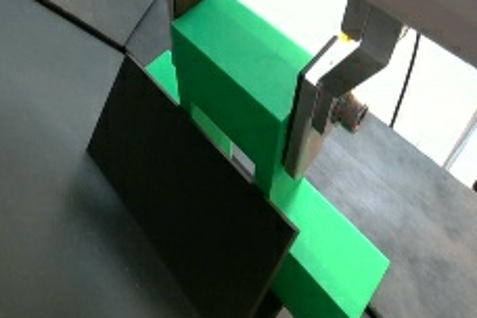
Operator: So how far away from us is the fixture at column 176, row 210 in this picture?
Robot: 0.155 m.
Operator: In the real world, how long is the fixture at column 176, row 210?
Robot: 0.117 m.
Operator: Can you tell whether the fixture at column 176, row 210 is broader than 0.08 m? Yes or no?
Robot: No.
